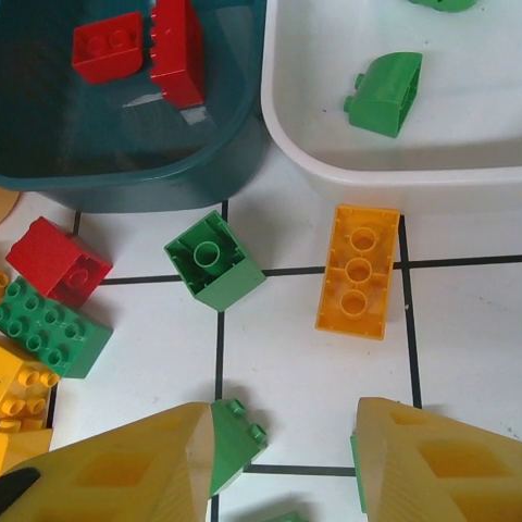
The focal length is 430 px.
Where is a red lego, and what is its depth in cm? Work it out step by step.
Location: (60, 266)
Endpoints: (22, 238), (91, 291)
Size in pixels = sqrt((91 - 22)**2 + (291 - 238)**2) = 87 px
Actual size ~ 4.7 cm
Depth = focal length * actual size / size in pixels = 430 * 4.7 / 87 = 23.2 cm
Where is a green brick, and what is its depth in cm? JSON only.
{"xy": [67, 342], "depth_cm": 23.0}
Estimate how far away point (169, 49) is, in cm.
25.5
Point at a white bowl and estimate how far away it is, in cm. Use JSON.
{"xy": [514, 116], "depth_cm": 23.2}
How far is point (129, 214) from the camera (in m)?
0.27
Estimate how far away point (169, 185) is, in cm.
21.0
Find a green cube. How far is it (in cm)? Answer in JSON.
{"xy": [241, 440], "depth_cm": 19.9}
